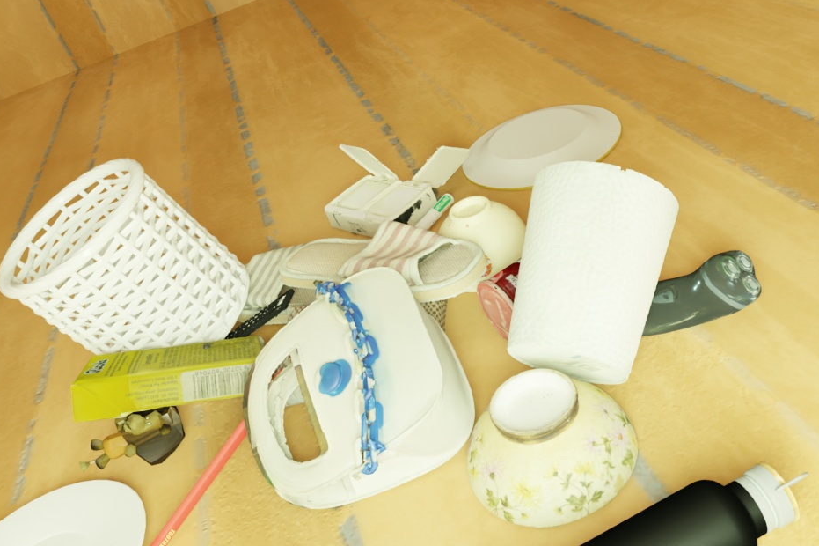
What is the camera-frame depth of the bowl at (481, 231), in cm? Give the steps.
Edge pixels: (456, 201), (516, 262)
Real size across the line of sight ≈ 9.7 cm
Size in the image = √((516 − 456)² + (262 − 201)²) = 86 px
Focal length ≈ 810 px
Distance = focal length × real size ÷ size in the image = 810 × 9.7 ÷ 86 = 91.4 cm
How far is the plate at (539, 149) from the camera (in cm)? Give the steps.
Edge pixels: (465, 175), (616, 116)
Real size across the line of sight ≈ 22.6 cm
Size in the image = √((616 − 465)² + (175 − 116)²) = 162 px
Distance = focal length × real size ÷ size in the image = 810 × 22.6 ÷ 162 = 113.0 cm
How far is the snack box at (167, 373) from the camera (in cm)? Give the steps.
Edge pixels: (71, 392), (253, 364)
Real size across the line of sight ≈ 18.6 cm
Size in the image = √((253 − 71)² + (392 − 364)²) = 184 px
Distance = focal length × real size ÷ size in the image = 810 × 18.6 ÷ 184 = 81.9 cm
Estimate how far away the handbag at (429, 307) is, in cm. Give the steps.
Edge pixels: (291, 394), (446, 308)
Real size across the line of sight ≈ 18.3 cm
Size in the image = √((446 − 291)² + (394 − 308)²) = 177 px
Distance = focal length × real size ÷ size in the image = 810 × 18.3 ÷ 177 = 83.7 cm
